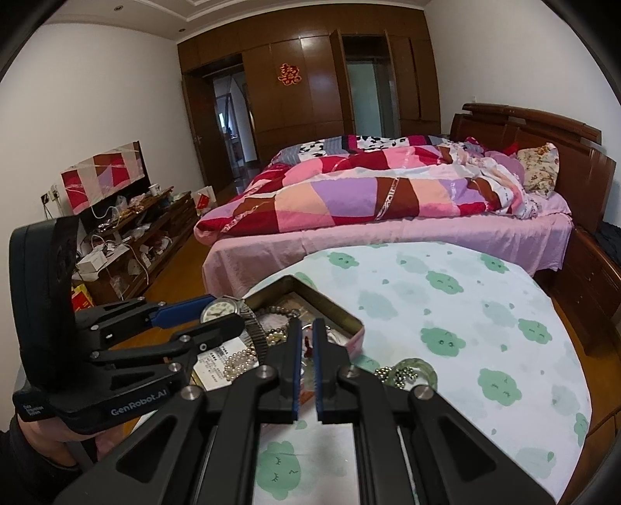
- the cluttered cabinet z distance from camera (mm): 1359
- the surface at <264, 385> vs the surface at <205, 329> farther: surface at <205, 329>
